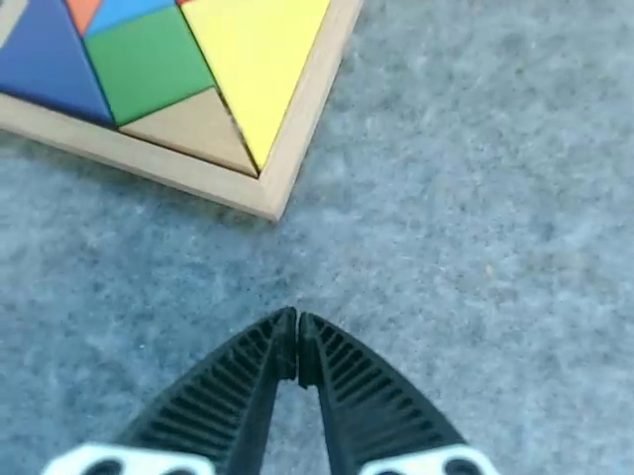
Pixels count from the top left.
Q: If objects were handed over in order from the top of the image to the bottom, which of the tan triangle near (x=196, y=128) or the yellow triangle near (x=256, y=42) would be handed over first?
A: the yellow triangle
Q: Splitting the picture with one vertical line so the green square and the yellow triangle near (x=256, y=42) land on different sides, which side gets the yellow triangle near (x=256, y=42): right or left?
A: right
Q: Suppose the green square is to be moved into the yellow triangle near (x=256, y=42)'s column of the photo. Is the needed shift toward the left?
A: no
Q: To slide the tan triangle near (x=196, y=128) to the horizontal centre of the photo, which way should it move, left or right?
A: right
